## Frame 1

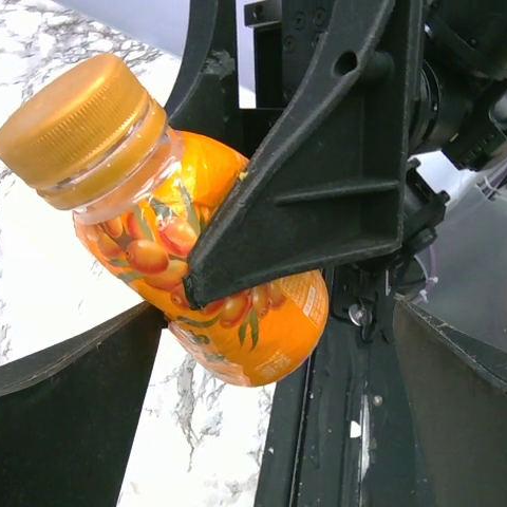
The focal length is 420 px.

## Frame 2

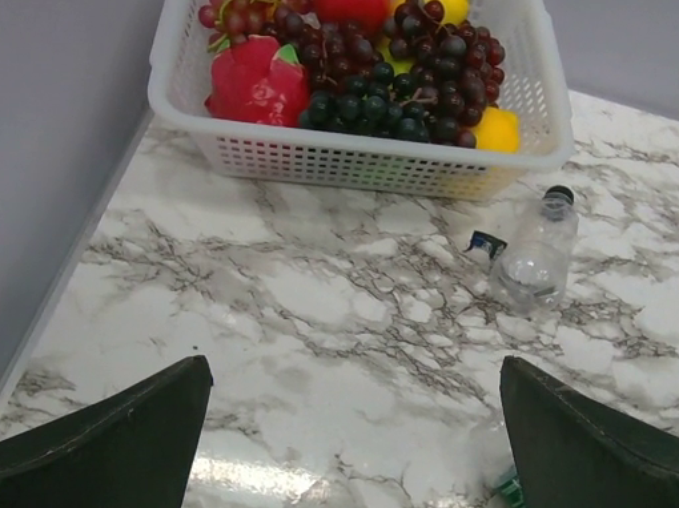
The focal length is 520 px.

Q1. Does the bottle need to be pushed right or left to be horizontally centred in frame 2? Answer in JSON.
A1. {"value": "left"}

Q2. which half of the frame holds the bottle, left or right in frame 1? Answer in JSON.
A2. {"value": "left"}

